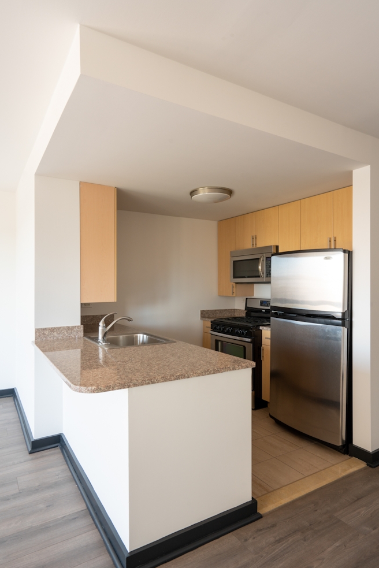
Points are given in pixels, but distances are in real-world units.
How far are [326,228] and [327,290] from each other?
0.70 meters

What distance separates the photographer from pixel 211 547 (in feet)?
5.66

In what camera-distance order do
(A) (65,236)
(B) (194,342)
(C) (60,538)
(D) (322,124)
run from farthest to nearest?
1. (B) (194,342)
2. (A) (65,236)
3. (D) (322,124)
4. (C) (60,538)

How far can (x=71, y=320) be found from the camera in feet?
9.22

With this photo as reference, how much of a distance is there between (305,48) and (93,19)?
926 millimetres

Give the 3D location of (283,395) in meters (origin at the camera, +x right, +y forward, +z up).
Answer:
(0.84, 3.13, -1.00)

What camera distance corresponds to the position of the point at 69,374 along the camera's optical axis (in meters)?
1.65

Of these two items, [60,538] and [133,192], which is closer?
[60,538]

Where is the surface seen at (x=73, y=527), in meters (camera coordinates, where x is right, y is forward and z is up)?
(-0.63, 1.88, -1.32)

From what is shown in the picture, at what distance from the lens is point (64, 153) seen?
88.5 inches

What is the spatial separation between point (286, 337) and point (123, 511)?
196 centimetres

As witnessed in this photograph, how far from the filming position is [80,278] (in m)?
2.83

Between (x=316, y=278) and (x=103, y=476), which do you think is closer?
(x=103, y=476)

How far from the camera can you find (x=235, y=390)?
1.91 meters

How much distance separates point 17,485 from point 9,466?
1.01ft

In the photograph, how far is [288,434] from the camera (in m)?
3.10

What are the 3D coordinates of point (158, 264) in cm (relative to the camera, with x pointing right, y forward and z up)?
(-38, 429, 23)

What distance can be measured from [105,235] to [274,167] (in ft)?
4.80

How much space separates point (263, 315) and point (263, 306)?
0.36 ft

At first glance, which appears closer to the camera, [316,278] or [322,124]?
[322,124]

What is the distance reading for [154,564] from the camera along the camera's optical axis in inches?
62.9

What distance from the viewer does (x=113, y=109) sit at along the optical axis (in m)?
1.70

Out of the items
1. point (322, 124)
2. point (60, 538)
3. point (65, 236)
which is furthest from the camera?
point (65, 236)
